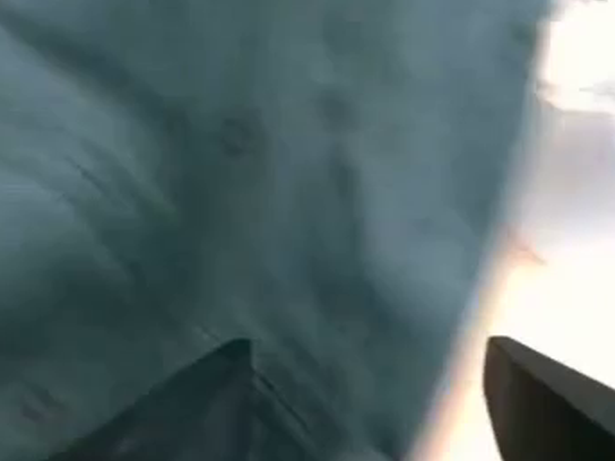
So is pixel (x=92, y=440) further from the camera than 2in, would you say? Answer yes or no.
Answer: yes
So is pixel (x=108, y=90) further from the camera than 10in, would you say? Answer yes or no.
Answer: no
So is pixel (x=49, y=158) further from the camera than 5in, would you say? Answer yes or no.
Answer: yes
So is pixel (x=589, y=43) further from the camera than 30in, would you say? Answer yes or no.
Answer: no
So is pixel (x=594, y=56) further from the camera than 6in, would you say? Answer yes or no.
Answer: yes
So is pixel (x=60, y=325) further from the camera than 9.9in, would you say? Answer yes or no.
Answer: no
